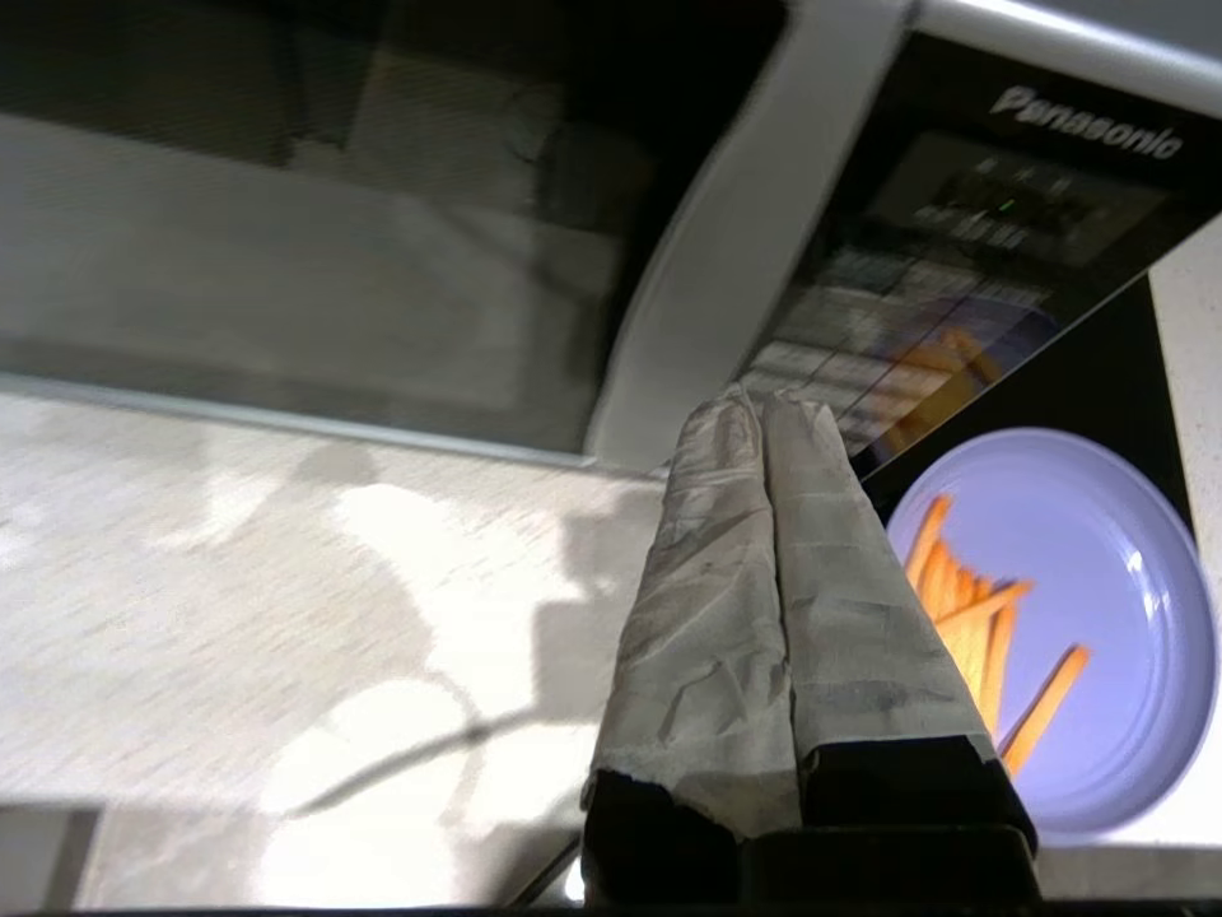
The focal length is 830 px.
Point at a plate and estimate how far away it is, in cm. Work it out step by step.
Pixel: (1063, 520)
Edge pixels: (987, 434), (1168, 791)
Apparent size = √((1168 − 987)² + (791 − 434)²) = 400 px
True size ≈ 20.5 cm
Distance = focal length × true size ÷ apparent size = 830 × 20.5 ÷ 400 = 42.5 cm
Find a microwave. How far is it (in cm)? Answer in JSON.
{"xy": [763, 233], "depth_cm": 21.7}
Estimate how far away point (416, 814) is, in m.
0.343
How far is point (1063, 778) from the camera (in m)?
0.422
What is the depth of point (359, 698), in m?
0.353
